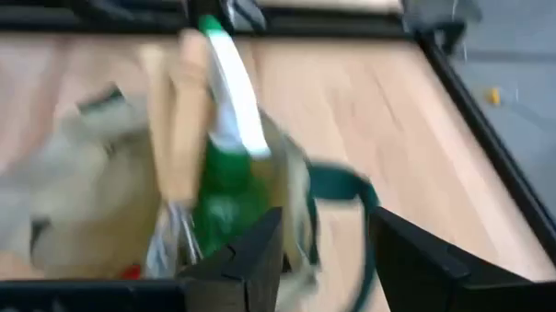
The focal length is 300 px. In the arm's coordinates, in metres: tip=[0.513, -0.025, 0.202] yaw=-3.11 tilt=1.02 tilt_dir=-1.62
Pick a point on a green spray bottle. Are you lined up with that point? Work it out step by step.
Green spray bottle: at (225, 175)
Going straight down, the gripper lands at: (297, 279)
Gap right in the picture ≈ -0.046 m
Gap up in the picture ≈ 0.056 m
Picture right, in the arm's axes = (cos(yaw), sin(yaw)) = (cos(-3.11), sin(-3.11)) = (-1.000, -0.032)
Picture up, in the arm's axes = (-sin(yaw), cos(yaw)) = (0.032, -1.000)
Move = gap right × picture right + gap up × picture up = -0.046 × (-1.000, -0.032) + 0.056 × (0.032, -1.000) = (0.048, -0.055) m
New position = tip + move = (0.513, -0.025) + (0.048, -0.055) = (0.561, -0.080) m
Length of the move = √(0.048² + (-0.055)²) = 0.073 m
Lined up (within 0.02 m)? 0.073 ≥ 0.02, so no
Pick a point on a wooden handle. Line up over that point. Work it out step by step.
Wooden handle: at (179, 120)
Going straight down, the gripper lands at: (297, 279)
Gap right in the picture ≈ -0.075 m
Gap up in the picture ≈ 0.074 m
Picture right, in the arm's axes = (cos(yaw), sin(yaw)) = (cos(-3.11), sin(-3.11)) = (-1.000, -0.032)
Picture up, in the arm's axes = (-sin(yaw), cos(yaw)) = (0.032, -1.000)
Move = gap right × picture right + gap up × picture up = -0.075 × (-1.000, -0.032) + 0.074 × (0.032, -1.000) = (0.077, -0.072) m
New position = tip + move = (0.513, -0.025) + (0.077, -0.072) = (0.590, -0.097) m
Length of the move = √(0.077² + (-0.072)²) = 0.105 m
Lined up before the move (within 0.02 m)? 0.105 ≥ 0.02, so no
